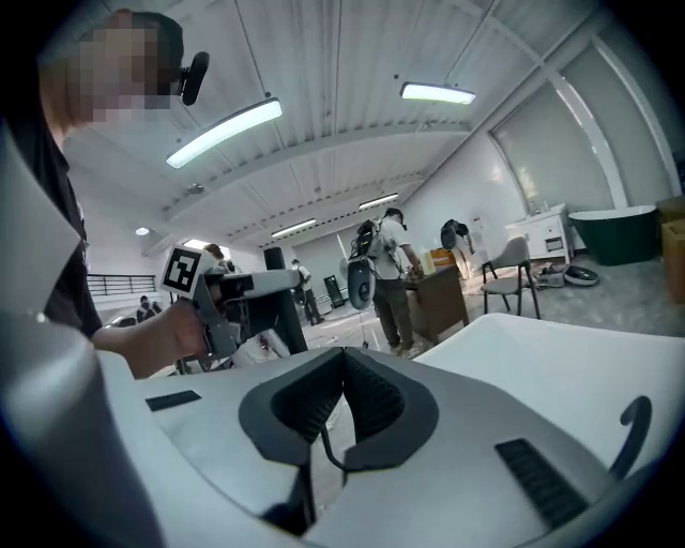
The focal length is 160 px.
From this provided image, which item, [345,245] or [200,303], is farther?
[345,245]

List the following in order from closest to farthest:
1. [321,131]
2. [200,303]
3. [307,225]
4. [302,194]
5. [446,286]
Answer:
[200,303] < [446,286] < [321,131] < [302,194] < [307,225]

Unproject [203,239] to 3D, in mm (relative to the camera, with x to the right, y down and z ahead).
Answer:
(-3046, -589, 2894)

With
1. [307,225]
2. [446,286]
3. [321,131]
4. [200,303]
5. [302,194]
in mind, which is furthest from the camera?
[307,225]

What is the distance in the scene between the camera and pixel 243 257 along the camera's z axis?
4.761 m

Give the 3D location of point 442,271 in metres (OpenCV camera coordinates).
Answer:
(0.923, 0.049, 1.358)

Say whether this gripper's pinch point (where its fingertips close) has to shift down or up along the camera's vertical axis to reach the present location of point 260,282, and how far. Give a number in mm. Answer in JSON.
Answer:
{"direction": "up", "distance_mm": 33}

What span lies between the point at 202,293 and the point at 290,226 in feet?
13.742

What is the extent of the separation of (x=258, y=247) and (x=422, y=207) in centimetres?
535.6

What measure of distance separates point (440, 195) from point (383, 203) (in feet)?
5.540

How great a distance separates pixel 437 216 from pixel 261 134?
15.299 feet

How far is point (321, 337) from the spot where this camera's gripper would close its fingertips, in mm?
3111

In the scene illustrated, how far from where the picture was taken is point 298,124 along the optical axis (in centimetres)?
158.9

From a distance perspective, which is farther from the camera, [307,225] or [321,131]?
[307,225]

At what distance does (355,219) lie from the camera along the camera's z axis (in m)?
4.911

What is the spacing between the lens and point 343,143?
6.404 ft

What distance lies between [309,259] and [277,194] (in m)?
2.378

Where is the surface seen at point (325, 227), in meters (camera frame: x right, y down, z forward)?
(-0.507, -1.173, 4.815)

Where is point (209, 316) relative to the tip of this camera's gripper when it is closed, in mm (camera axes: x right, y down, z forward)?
(-155, 8, 53)

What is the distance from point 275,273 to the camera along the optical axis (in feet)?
0.653

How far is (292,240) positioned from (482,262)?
5.116 metres

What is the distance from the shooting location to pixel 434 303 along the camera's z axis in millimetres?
1345

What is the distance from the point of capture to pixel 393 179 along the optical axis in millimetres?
3958

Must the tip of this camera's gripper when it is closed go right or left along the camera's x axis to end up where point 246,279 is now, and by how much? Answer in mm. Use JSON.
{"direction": "left", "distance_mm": 113}

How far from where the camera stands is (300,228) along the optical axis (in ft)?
15.027

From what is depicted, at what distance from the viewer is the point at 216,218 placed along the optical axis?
274.4 centimetres

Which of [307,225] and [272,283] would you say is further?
[307,225]
